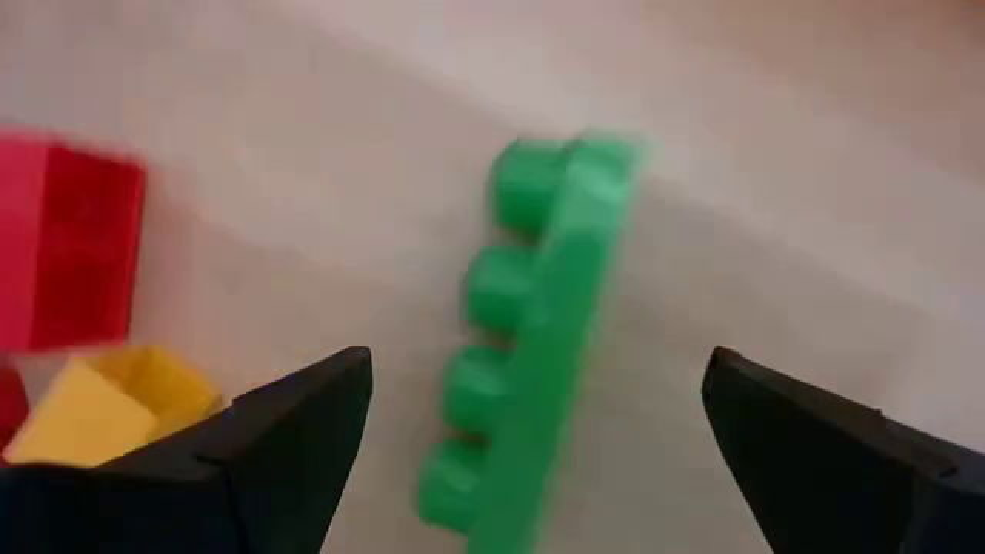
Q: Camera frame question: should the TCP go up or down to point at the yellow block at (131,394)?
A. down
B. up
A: A. down
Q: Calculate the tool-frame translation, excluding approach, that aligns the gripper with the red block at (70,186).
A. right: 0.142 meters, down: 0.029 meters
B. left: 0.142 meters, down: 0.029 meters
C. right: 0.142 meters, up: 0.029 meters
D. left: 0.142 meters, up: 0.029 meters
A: D. left: 0.142 meters, up: 0.029 meters
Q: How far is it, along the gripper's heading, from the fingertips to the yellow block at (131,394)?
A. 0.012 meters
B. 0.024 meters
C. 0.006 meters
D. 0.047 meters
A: D. 0.047 meters
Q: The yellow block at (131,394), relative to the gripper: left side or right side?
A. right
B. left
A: B. left
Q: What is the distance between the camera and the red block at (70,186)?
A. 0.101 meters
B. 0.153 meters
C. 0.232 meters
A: B. 0.153 meters
